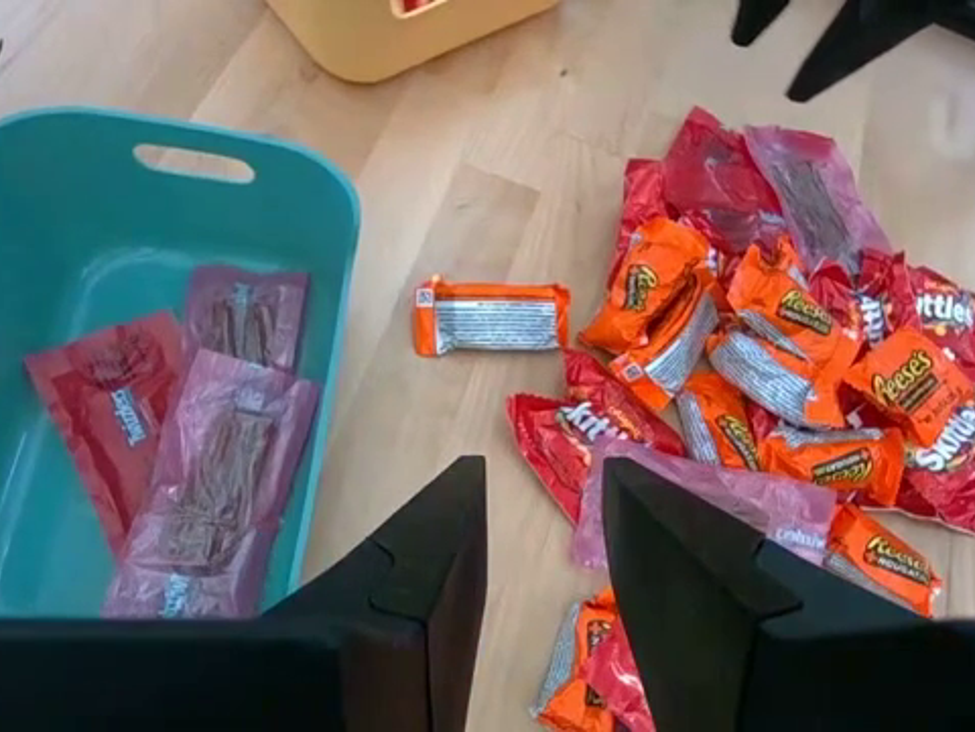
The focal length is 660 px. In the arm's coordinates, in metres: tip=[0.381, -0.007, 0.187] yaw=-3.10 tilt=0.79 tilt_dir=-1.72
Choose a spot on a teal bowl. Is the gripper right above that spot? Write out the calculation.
Teal bowl: at (68, 232)
Where the gripper would land: (436, 596)
Error right in the image ≈ -0.169 m
Error up in the image ≈ 0.142 m
Image right, in the arm's axes = (cos(yaw), sin(yaw)) = (cos(-3.10), sin(-3.10)) = (-0.999, -0.042)
Image up, in the arm's axes = (-sin(yaw), cos(yaw)) = (0.042, -0.999)
Move = error right × image right + error up × image up = -0.169 × (-0.999, -0.042) + 0.142 × (0.042, -0.999) = (0.175, -0.135) m
Goal = tip + move = (0.381, -0.007) + (0.175, -0.135) = (0.556, -0.142) m
Distance to move = √(0.175² + (-0.135)²) = 0.221 m
Lined up (within 0.02 m)? 0.221 ≥ 0.02, so no
